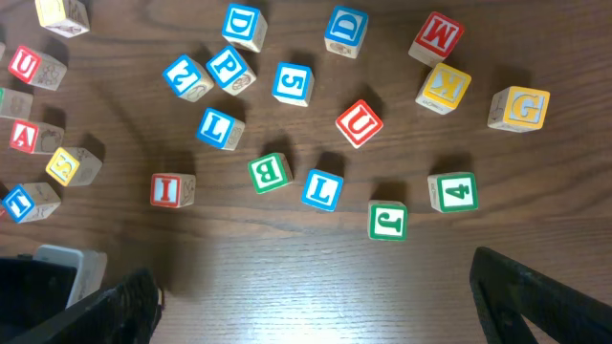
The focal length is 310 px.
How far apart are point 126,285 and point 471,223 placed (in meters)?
0.29

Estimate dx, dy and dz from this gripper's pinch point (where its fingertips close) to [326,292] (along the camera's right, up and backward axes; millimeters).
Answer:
(23, -85, -208)

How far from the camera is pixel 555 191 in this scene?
27.3 cm

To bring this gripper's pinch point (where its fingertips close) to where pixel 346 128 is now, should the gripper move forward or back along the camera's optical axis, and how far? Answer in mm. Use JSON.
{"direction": "forward", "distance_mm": 173}

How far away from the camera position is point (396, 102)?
29.2 centimetres

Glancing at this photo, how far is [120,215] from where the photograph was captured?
0.33 meters

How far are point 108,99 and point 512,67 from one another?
15.93 inches

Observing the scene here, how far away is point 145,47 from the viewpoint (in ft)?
1.08

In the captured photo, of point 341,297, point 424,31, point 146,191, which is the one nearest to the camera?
point 424,31

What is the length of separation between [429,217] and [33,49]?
0.46 metres

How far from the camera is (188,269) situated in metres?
0.32

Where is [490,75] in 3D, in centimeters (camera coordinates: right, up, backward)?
(17.0, 8.7, -28.0)

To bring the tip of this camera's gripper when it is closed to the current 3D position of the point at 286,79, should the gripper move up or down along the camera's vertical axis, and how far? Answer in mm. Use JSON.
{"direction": "up", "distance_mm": 115}

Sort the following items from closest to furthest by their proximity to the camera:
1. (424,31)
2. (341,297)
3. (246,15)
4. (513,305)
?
(513,305)
(424,31)
(246,15)
(341,297)

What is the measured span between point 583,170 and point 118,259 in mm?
463

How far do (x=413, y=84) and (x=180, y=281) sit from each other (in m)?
0.31

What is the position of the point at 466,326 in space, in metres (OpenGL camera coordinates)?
(0.151, -0.144, -0.284)

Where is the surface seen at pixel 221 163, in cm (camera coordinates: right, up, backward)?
(-8.3, 0.7, -31.7)

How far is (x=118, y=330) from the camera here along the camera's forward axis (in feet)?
0.26

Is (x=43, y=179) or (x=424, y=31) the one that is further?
(x=43, y=179)

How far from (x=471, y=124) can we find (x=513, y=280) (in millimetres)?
242

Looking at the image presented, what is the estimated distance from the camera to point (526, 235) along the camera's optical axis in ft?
0.91

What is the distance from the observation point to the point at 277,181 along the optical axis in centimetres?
27.7

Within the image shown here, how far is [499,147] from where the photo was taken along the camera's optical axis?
0.28 m

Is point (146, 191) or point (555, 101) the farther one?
point (146, 191)

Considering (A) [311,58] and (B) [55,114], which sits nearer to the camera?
(A) [311,58]

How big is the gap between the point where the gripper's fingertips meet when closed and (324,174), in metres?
0.18
